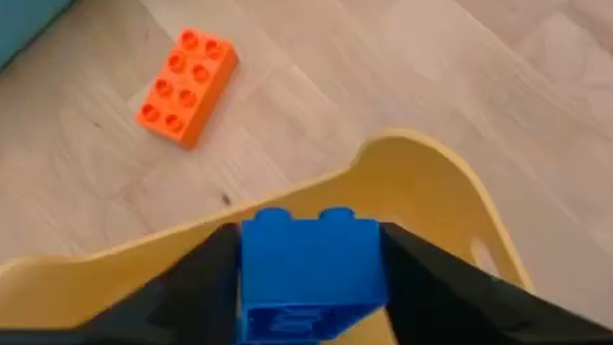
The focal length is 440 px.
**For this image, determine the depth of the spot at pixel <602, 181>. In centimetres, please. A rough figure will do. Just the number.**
23

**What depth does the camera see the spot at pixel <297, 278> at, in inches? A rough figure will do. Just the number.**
4

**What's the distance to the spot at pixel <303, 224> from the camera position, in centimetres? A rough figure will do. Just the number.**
10

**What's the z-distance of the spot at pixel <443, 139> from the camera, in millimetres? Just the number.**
239

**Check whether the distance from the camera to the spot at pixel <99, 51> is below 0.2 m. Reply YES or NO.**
NO

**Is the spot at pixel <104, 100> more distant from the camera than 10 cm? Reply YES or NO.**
YES

